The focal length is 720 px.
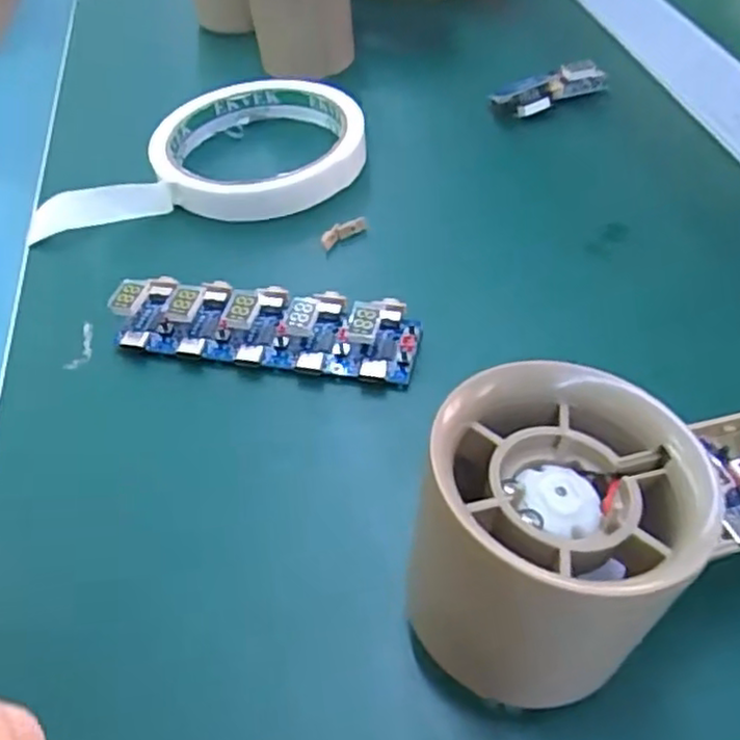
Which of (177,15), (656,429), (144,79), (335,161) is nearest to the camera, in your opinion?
(656,429)

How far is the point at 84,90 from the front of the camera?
1136 millimetres

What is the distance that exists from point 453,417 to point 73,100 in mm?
1189

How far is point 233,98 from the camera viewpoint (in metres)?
0.35

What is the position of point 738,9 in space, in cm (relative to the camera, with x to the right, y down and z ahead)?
(85.5, -83.6, 168.3)

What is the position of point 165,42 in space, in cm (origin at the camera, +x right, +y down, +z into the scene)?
(-28.5, -45.7, 101.0)

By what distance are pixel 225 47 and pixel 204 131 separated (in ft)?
0.40

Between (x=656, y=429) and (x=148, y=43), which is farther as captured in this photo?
(x=148, y=43)

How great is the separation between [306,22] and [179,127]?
0.346 ft

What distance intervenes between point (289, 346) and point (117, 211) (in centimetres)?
11.6

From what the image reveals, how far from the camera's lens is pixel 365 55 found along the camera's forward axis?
407 millimetres

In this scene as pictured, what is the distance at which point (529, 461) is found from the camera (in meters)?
0.16

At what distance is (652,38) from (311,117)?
180 millimetres

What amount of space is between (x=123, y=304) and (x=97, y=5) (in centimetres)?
90.7

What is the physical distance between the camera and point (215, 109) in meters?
0.35

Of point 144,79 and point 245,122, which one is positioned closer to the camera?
point 245,122

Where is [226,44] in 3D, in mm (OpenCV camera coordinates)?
(-87, -196, 436)

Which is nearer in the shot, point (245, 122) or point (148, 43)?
point (245, 122)

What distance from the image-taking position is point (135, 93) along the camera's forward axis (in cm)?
112.2

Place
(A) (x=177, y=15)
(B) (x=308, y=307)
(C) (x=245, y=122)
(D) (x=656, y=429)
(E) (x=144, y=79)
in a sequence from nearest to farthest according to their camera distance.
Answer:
(D) (x=656, y=429) → (B) (x=308, y=307) → (C) (x=245, y=122) → (A) (x=177, y=15) → (E) (x=144, y=79)

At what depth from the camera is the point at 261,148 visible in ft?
1.19

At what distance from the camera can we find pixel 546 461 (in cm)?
16.1

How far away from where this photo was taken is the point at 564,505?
15.2 cm
